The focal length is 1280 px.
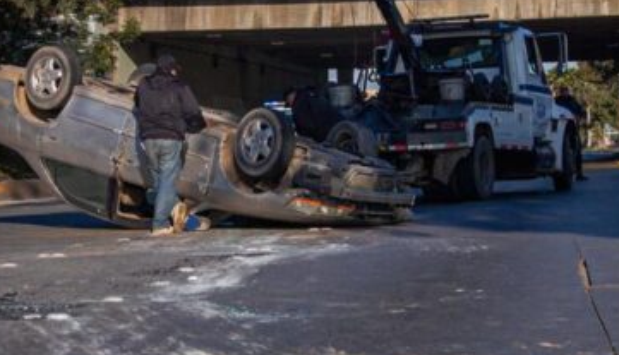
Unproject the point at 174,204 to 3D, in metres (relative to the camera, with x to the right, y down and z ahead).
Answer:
(-1.27, 0.26, 12.27)

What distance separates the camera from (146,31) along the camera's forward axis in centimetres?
4131

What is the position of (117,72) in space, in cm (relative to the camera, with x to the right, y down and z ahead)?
(-633, -347, 4297)

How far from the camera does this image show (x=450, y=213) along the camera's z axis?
15.7m

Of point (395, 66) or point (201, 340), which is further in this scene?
point (395, 66)

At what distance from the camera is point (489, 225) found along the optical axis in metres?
13.7

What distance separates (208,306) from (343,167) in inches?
206

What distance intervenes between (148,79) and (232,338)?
19.1ft

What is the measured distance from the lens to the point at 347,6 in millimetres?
40722

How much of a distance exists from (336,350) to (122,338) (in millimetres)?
1104

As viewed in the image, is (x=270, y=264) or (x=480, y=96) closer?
(x=270, y=264)

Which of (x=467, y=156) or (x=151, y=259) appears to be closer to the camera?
(x=151, y=259)

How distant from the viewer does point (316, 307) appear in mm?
7587

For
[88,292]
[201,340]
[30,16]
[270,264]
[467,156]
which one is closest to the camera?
[201,340]

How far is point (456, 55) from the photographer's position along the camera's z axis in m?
19.3

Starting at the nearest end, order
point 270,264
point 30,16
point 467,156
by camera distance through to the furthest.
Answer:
point 270,264 → point 467,156 → point 30,16

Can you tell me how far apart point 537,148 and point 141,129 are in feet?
32.4

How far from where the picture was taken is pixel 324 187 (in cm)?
1248

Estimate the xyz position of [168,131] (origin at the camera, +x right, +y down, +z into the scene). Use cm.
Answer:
(-127, -42, 1172)

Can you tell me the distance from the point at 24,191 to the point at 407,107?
10.8 m

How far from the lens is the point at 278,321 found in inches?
278

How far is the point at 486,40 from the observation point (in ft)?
63.3

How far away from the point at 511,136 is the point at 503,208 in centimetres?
278
